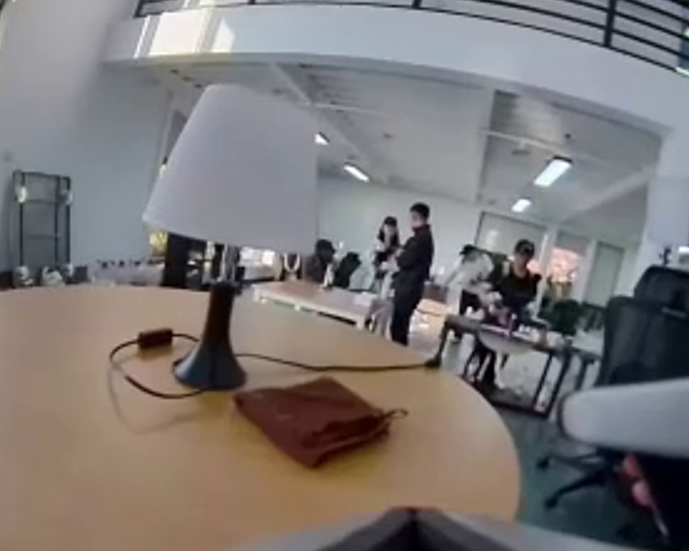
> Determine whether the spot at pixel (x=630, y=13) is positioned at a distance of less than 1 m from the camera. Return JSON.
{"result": false}
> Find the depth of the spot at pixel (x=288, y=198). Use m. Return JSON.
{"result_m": 0.392}
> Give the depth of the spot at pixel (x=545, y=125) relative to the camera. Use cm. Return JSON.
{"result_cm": 314.7}
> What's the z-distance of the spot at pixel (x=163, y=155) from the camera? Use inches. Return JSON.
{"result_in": 178.6}
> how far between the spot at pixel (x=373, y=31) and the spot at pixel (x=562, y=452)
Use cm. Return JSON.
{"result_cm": 312.7}
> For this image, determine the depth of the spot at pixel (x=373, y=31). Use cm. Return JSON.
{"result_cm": 257.7}
